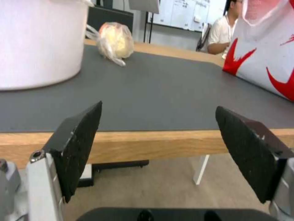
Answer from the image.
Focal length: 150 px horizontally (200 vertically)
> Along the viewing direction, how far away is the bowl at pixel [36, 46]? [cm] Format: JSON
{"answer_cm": 17.2}
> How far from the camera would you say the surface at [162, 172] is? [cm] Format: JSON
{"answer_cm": 121.5}
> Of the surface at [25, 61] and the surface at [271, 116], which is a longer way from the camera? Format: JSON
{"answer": "surface at [271, 116]"}
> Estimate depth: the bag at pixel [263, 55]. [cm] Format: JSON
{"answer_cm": 38.4}
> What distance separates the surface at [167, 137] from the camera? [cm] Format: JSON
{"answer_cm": 17.1}
